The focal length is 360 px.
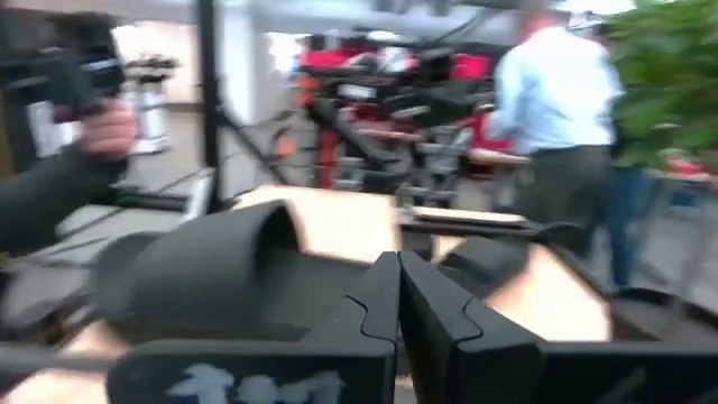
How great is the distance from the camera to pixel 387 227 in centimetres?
43.0

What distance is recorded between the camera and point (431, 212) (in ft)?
2.88

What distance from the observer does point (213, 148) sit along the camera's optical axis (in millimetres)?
733

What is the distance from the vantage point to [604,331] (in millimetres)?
497

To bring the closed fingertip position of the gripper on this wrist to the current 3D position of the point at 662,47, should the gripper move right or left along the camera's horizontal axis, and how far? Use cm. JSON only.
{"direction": "right", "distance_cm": 23.4}

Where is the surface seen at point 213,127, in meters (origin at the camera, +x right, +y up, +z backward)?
(-0.292, 0.154, -0.717)

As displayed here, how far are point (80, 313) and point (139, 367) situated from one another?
1.683 ft

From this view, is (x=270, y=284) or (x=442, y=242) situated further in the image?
(x=442, y=242)

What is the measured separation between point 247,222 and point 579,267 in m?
0.64

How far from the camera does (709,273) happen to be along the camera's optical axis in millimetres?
2625

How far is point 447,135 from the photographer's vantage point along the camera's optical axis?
2.28 m

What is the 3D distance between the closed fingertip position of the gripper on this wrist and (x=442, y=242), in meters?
0.66

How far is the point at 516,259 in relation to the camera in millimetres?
607

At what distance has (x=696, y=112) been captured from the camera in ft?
0.97

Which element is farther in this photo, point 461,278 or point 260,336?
point 461,278

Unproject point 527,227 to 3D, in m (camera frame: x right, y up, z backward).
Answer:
(0.380, -0.051, -0.817)

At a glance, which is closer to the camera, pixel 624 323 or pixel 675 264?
pixel 624 323

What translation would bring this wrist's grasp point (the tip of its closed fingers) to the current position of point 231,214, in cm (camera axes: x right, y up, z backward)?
(-9.7, 1.2, -13.4)

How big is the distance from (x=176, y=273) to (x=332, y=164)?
7.967 ft

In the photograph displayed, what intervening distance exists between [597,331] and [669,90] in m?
0.34

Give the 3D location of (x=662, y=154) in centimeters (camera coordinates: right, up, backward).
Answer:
(27.8, 4.6, -32.9)

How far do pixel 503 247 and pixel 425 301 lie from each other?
1.972ft

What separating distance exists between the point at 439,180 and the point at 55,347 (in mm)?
2181

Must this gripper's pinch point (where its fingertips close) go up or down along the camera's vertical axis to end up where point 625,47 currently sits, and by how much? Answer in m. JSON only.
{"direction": "up", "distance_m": 0.156}

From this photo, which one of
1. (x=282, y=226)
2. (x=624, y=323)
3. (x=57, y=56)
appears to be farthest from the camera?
(x=57, y=56)

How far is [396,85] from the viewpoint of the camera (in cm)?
63.1

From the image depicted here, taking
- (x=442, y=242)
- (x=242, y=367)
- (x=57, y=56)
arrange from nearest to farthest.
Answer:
1. (x=242, y=367)
2. (x=57, y=56)
3. (x=442, y=242)
